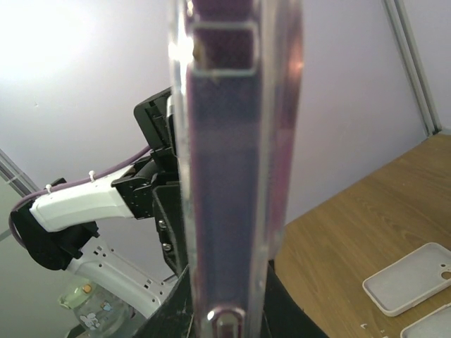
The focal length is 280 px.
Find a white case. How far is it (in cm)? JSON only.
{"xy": [398, 288], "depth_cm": 45.6}
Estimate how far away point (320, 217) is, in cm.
71.9
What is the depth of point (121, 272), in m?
0.469
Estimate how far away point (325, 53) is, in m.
0.694
